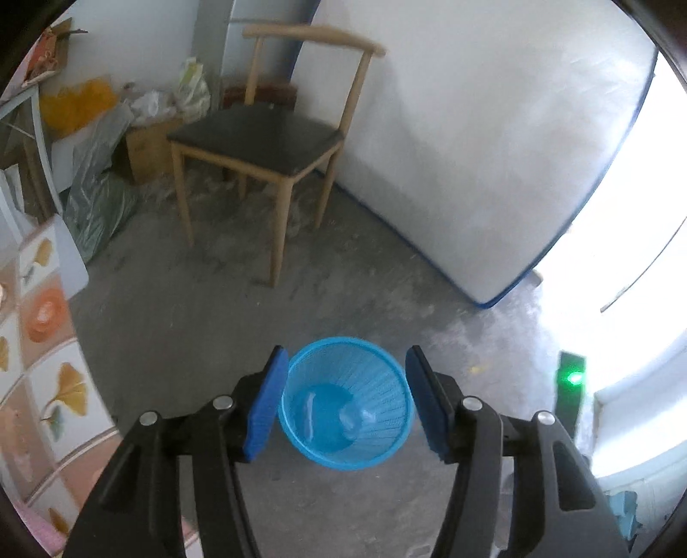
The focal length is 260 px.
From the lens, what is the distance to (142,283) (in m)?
0.652

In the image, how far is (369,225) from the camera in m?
1.092

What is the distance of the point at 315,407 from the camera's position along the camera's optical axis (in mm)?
585

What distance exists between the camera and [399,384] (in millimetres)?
487

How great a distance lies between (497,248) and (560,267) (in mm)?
1364

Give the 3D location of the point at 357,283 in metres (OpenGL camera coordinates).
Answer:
(0.047, 0.021, -0.887)

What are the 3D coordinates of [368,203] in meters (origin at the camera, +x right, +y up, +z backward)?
(0.109, 0.381, -1.126)

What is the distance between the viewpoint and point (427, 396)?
3.35 inches

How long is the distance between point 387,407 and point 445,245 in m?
0.703

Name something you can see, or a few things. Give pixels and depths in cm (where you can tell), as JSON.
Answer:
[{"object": "wooden chair", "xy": [262, 137], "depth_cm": 54.0}, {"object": "blue mesh waste basket", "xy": [378, 434]}]

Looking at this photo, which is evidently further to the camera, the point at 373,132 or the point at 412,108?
the point at 373,132

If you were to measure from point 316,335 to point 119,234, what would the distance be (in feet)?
2.779

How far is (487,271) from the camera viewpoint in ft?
2.963

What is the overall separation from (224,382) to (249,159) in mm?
522

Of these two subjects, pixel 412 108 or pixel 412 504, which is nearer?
pixel 412 504

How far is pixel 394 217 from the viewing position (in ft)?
3.522

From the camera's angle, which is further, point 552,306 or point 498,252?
point 552,306

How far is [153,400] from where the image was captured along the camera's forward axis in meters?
0.488
